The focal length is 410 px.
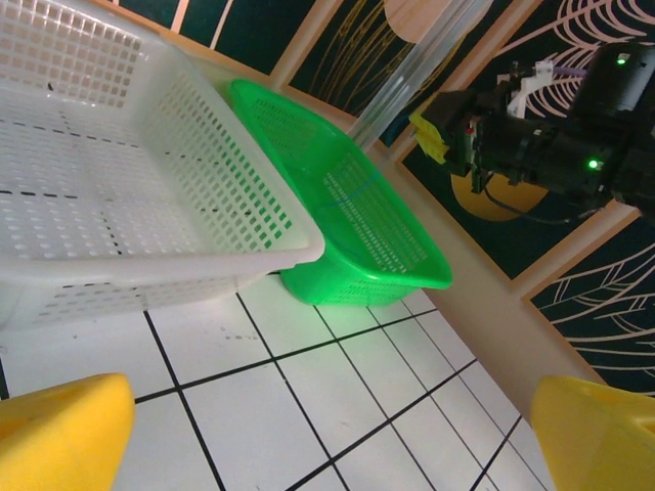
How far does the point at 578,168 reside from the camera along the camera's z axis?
34.0cm

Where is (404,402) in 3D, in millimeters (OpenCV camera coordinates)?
(89, 174, 453)

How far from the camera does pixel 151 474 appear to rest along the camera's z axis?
24.7 centimetres

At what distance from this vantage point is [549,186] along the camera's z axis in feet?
1.204

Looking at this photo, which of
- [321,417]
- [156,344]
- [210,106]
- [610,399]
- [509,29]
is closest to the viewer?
[610,399]

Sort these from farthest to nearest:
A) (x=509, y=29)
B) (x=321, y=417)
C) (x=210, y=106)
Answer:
(x=509, y=29) → (x=210, y=106) → (x=321, y=417)

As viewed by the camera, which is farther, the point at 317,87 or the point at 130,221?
the point at 317,87

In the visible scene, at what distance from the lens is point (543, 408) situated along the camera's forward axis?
3.57 inches

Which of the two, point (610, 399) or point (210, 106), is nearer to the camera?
point (610, 399)

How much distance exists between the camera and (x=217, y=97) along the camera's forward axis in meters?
0.450

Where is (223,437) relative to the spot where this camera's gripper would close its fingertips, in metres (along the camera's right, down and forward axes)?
(-0.075, 0.104, 0.199)

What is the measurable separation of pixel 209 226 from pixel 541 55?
605mm

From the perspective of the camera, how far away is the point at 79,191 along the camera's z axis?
36.5 cm

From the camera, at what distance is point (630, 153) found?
12.29 inches

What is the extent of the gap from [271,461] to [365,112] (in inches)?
26.92

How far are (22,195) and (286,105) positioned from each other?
405 mm

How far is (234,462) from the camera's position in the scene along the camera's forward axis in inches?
11.20

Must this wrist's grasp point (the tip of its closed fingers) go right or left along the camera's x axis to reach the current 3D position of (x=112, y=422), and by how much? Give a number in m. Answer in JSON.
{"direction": "left", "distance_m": 0.047}

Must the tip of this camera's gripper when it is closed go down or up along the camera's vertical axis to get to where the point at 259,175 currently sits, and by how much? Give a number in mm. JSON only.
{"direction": "up", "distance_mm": 106}

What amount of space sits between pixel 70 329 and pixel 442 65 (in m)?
0.739

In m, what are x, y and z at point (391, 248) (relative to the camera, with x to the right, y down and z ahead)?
(0.101, 0.000, 0.619)

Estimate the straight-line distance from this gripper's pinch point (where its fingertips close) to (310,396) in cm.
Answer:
29.7

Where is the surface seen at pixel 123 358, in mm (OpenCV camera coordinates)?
(-145, 79, 287)

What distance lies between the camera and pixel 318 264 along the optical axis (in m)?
0.413

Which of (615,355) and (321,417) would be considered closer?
(321,417)

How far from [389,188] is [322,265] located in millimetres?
285

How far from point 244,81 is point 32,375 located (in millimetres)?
457
